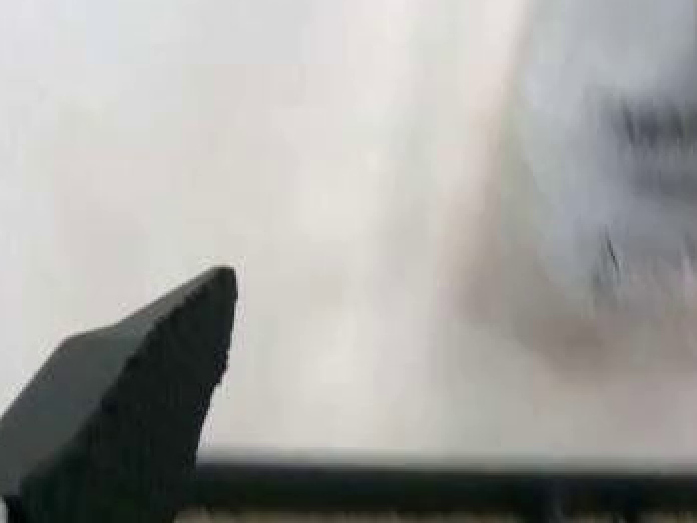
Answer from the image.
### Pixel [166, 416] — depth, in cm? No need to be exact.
10 centimetres

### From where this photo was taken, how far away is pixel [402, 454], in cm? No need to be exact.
54 centimetres

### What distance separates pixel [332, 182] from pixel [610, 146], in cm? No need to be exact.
17 centimetres

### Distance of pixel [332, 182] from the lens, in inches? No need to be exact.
16 inches

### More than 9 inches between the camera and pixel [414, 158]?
yes

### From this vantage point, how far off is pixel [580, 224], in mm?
378 millimetres

